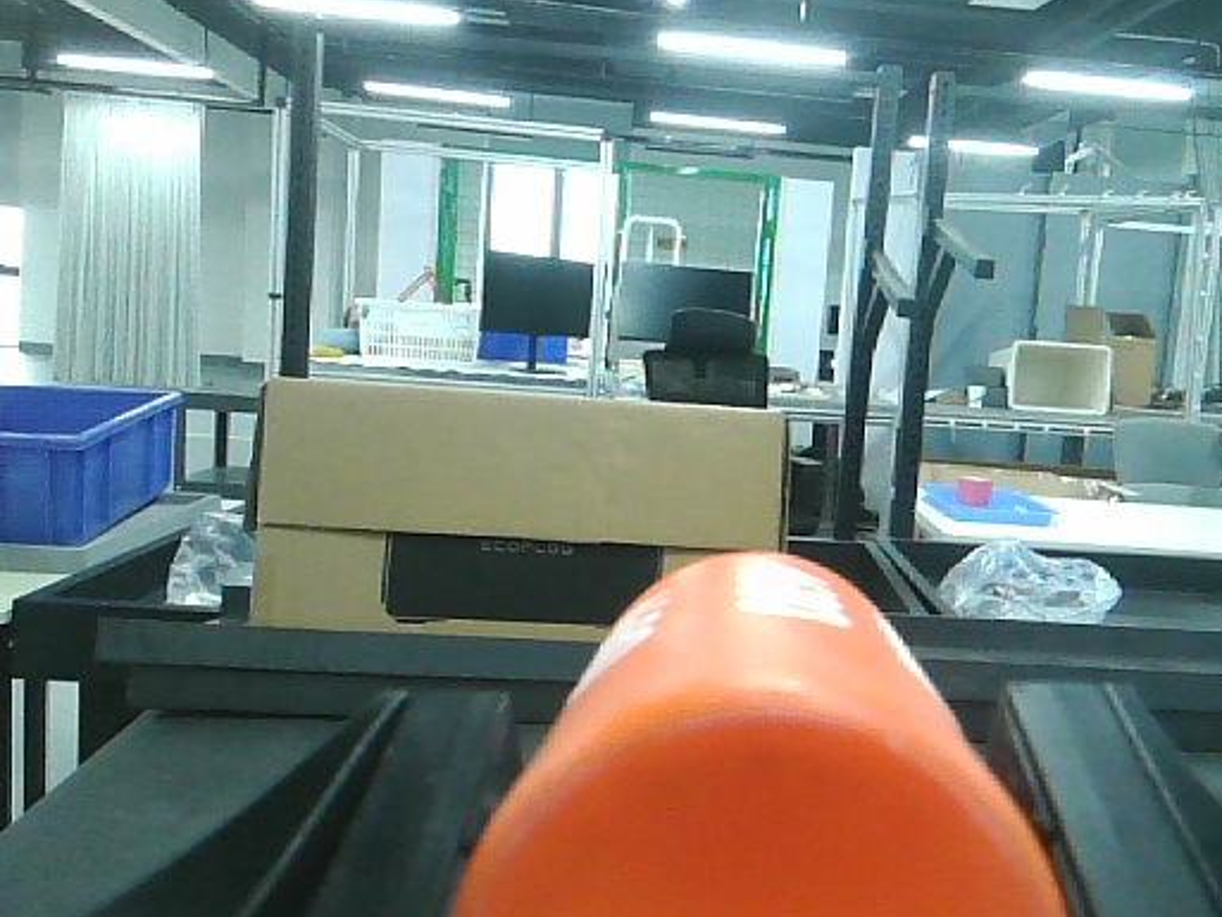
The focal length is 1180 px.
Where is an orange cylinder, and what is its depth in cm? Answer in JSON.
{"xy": [763, 861], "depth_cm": 8.2}
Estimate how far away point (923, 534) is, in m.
2.273
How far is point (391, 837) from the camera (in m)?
0.088
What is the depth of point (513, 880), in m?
0.082
